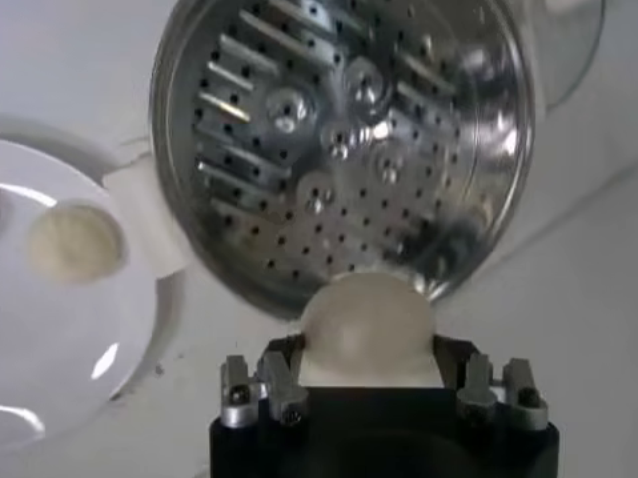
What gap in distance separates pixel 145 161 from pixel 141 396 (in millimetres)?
349

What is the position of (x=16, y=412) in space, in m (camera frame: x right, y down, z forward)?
(-0.327, 0.188, 0.491)

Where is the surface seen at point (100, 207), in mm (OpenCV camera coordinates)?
(-221, -32, 458)

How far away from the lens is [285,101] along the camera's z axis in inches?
14.33

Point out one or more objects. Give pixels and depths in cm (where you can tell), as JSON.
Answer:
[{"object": "held bun", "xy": [361, 326]}, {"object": "perforated tray", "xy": [357, 143], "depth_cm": 38.7}]

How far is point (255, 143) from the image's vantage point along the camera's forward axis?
0.37 meters

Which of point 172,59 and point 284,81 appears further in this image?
point 284,81

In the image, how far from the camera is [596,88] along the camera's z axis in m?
0.63

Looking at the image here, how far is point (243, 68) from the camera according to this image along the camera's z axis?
0.35 m

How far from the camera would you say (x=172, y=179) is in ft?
1.02

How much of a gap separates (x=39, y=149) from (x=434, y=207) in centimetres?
39.5

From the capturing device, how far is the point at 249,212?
1.235ft

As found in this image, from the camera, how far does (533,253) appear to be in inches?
25.33

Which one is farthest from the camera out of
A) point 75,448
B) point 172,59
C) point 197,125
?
point 75,448

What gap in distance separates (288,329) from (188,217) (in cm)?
28.2

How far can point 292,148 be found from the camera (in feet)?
1.23

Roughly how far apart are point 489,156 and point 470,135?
0.03 metres

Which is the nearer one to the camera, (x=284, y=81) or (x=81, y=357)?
(x=284, y=81)
